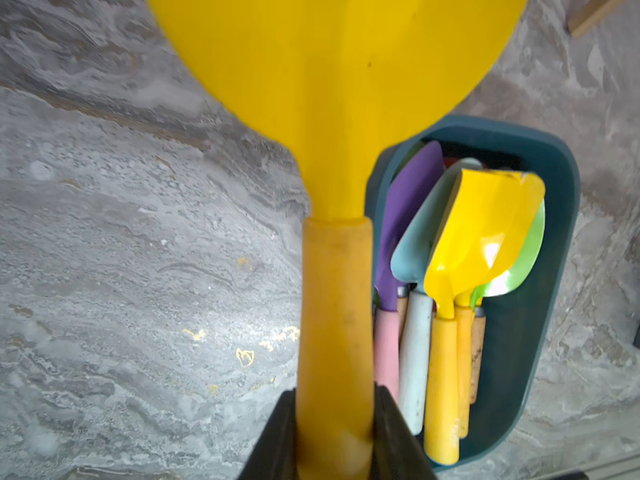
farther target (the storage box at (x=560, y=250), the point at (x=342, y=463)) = storage box at (x=560, y=250)
